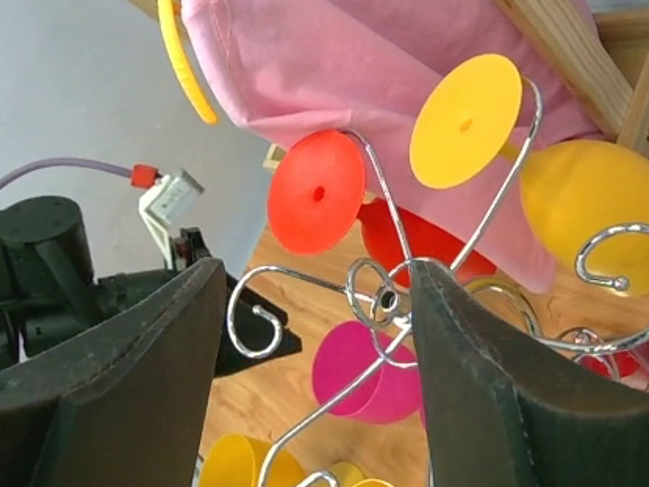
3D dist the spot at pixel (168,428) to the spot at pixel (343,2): 333 mm
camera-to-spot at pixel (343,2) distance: 380 mm
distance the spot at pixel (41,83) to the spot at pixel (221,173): 300 mm
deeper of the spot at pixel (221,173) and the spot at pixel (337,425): the spot at pixel (221,173)
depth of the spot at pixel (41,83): 803 mm
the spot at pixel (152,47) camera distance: 876 mm
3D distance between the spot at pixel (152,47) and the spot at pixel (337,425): 583 mm
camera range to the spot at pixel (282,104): 354 mm
